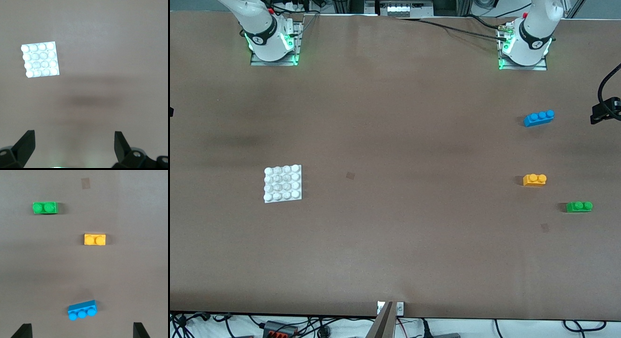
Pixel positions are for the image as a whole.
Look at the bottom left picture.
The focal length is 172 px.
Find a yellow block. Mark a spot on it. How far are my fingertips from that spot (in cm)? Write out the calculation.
Where the fingertips would meet: at (83, 326), depth ≈ 16.4 cm
Yellow block: at (95, 239), depth ≈ 50.6 cm
Ahead = object depth − fingertip depth = 50.6 − 16.4 = 34.2 cm
Right of the fingertips ≈ 1.3 cm
Down from the fingertips ≈ -12.6 cm
Distance = √(ahead² + right² + down²) = √(34.2² + 1.3² + (-12.6)²) = 36.5 cm
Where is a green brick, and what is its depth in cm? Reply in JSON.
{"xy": [45, 207], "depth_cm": 46.5}
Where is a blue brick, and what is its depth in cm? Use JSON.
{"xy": [83, 309], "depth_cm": 56.8}
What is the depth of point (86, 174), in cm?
49.2
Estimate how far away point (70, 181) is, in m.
0.497
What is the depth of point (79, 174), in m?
0.492
